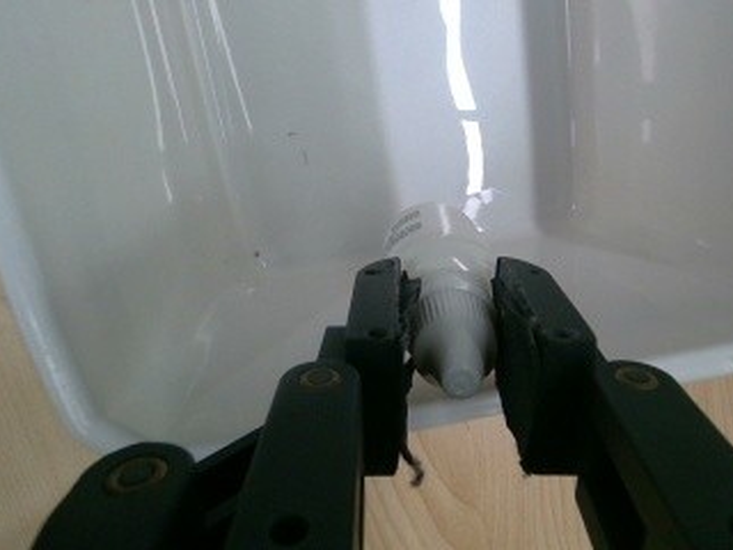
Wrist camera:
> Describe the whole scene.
A black two-jawed gripper holds a small white bottle with a ridged, tapered cap. Behind it is a shiny white plastic bin resting on a light wood-grain surface.
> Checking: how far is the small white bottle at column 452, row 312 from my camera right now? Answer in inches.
3.7 inches
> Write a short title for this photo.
Gripper at work over a tub
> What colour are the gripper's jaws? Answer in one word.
Black
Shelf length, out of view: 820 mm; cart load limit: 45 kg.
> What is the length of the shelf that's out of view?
The shelf is 820 mm long.
